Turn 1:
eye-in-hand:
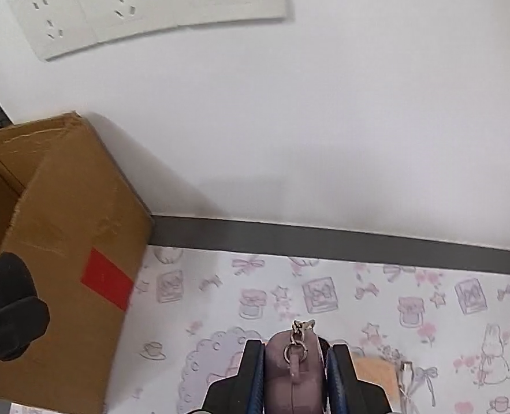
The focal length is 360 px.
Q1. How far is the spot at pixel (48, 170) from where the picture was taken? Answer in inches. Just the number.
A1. 11.9

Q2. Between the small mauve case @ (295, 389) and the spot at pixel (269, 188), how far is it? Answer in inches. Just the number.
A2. 13.1

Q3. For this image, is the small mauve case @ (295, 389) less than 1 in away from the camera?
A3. nope

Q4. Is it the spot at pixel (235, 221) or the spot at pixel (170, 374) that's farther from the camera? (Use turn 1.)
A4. spot at pixel (235, 221)

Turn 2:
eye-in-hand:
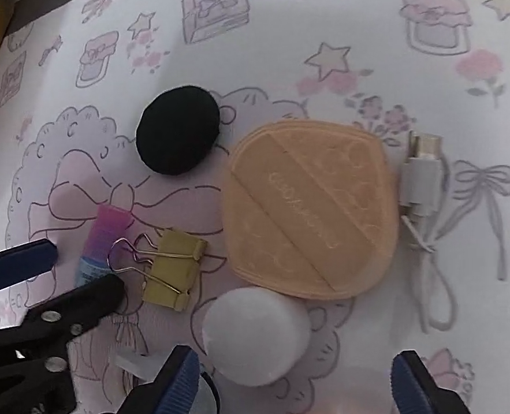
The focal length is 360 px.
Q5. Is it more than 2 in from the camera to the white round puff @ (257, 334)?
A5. yep

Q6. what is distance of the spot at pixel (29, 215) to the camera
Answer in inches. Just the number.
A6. 7.8

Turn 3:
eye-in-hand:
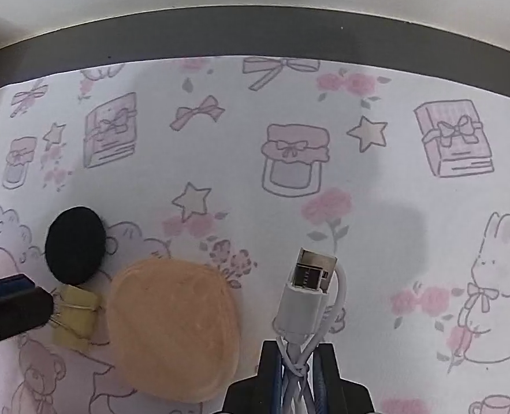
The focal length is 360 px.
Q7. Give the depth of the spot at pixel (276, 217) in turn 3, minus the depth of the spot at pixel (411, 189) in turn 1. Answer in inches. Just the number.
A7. -7.6

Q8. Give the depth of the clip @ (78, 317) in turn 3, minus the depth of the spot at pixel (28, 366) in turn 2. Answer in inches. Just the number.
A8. 3.1

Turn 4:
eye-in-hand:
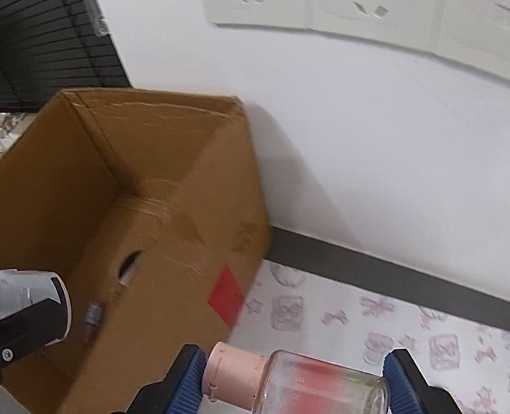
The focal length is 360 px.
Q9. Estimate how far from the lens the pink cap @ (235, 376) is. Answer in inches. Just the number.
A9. 4.0

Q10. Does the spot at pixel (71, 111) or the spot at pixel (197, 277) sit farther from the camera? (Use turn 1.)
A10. spot at pixel (197, 277)

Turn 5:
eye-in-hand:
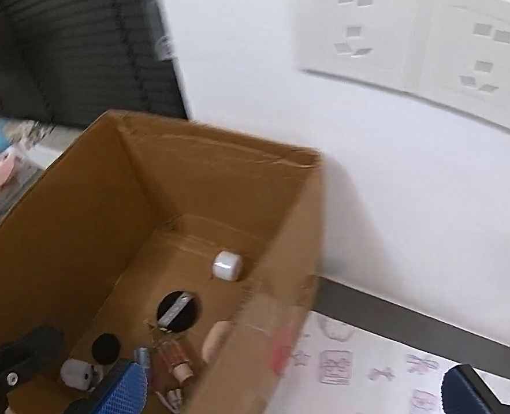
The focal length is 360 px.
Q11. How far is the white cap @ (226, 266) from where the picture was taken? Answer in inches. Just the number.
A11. 17.1

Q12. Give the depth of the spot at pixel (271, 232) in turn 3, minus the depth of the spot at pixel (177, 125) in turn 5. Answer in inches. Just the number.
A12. -7.8

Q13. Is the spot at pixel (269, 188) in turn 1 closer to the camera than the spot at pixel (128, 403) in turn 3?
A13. nope

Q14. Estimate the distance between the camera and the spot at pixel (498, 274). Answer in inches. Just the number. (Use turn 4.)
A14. 13.4

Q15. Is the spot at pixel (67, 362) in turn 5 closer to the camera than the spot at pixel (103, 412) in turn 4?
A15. nope

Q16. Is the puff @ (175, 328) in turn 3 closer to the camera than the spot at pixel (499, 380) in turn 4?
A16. yep

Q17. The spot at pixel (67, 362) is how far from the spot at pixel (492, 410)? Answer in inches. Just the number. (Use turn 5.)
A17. 17.7

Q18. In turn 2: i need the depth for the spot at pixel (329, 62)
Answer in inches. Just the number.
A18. 5.6

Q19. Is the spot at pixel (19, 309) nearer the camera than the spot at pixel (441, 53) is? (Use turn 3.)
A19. yep

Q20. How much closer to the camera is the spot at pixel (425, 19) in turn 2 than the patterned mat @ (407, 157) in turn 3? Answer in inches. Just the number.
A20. 1.1

